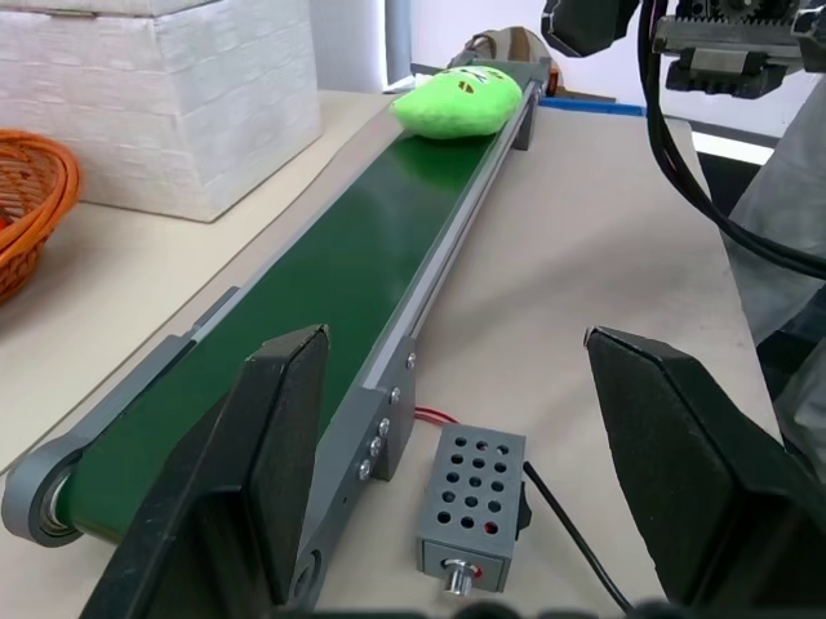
Input: What's the physical length of the toy?
Output: Roughly 116 millimetres.
Input: Say which is more distant from the camera: the toy or the belt.
Output: The toy.
